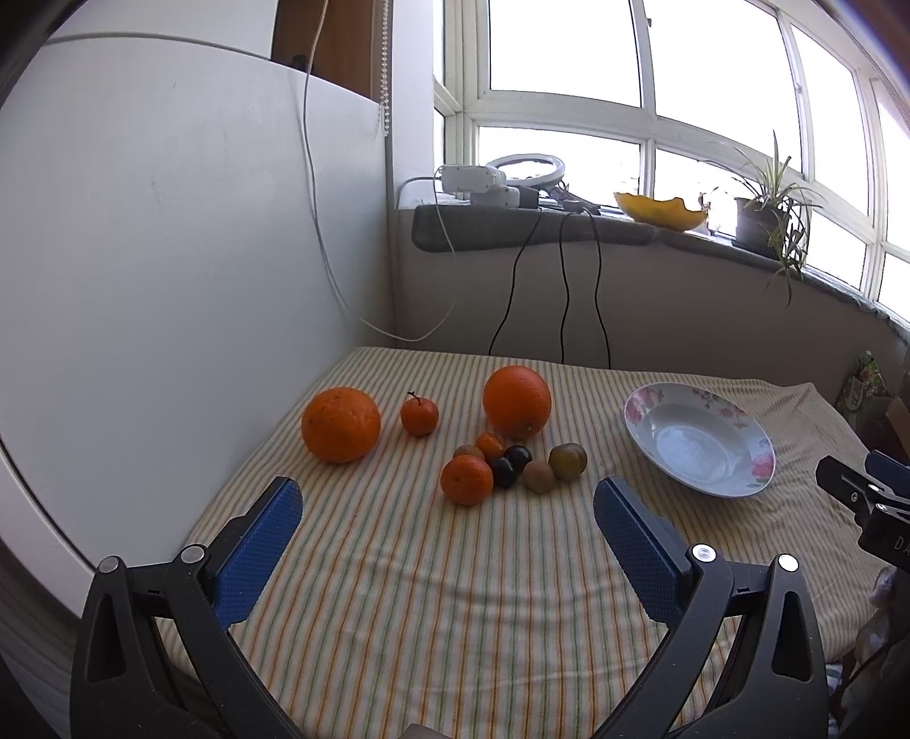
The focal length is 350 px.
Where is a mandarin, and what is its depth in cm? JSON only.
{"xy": [467, 478], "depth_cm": 24.9}
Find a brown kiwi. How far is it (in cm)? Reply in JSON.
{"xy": [537, 476], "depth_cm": 26.6}
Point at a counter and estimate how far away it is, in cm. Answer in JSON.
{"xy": [455, 596], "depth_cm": 18.7}
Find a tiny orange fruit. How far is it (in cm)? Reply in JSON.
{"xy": [489, 444], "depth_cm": 30.0}
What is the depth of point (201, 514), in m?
0.234
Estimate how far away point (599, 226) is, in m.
0.504
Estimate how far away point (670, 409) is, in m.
0.334
